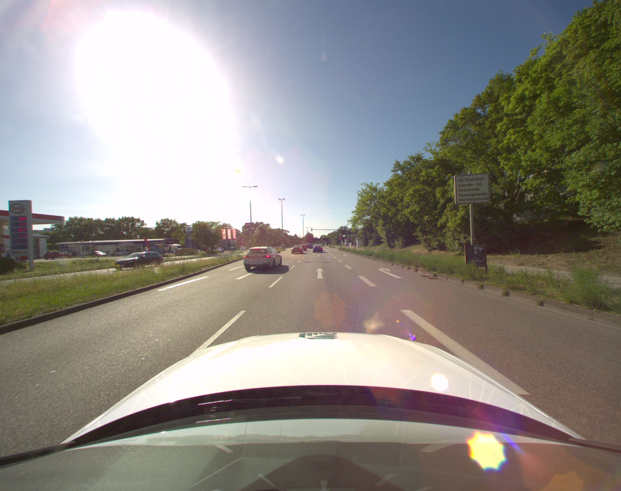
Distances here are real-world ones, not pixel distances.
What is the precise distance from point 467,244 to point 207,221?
56.9 meters

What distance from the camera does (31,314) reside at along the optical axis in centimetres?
482

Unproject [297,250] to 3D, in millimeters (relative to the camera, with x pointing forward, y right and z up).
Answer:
(38965, -2843, -1077)

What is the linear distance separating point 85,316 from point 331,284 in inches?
267

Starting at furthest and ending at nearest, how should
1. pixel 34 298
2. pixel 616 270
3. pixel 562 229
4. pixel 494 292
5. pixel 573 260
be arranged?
pixel 562 229, pixel 573 260, pixel 616 270, pixel 494 292, pixel 34 298

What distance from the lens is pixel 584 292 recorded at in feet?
16.0

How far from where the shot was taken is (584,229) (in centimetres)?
1156

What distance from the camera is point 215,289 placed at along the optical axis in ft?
26.0

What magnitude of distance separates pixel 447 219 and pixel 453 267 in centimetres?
859

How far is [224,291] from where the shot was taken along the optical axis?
772 centimetres

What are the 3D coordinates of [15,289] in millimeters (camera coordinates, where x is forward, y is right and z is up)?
(6300, -8106, -1221)

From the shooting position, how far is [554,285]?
6113 millimetres

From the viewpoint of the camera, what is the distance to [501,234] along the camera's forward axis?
43.4ft

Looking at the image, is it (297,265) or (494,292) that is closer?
(494,292)

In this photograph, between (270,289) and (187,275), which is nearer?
(270,289)

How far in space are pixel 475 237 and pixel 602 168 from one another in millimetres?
6449

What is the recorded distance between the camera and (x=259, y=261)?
44.3 ft

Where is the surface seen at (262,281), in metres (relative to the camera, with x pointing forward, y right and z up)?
(9.61, -2.16, -1.53)

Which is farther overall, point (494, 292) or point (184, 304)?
point (494, 292)

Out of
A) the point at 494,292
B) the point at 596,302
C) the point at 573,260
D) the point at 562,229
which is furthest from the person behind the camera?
the point at 562,229

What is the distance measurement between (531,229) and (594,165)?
8.77 meters

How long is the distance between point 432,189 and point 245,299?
59.3ft

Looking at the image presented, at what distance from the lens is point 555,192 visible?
11945 millimetres
